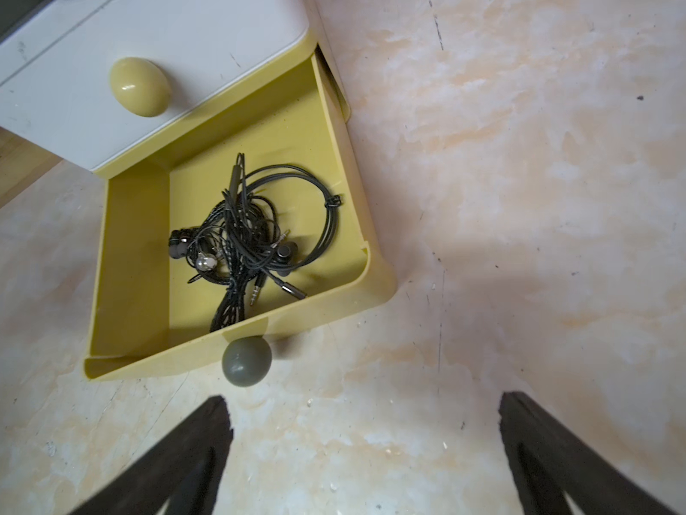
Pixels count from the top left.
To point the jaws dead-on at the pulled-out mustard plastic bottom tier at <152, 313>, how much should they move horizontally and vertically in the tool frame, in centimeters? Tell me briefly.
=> Go 17.2 centimeters left and 5.7 centimeters down.
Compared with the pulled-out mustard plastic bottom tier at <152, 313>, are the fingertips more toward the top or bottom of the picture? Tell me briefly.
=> The fingertips are closer to the bottom edge than the pulled-out mustard plastic bottom tier at <152, 313>.
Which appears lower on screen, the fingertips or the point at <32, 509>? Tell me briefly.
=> In the image, the point at <32, 509> appears lower than the fingertips.
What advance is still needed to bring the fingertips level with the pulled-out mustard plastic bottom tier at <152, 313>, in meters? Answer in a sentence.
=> In the pointing direction, the distance still to close between the jaws and the pulled-out mustard plastic bottom tier at <152, 313> is 0.124 meters.
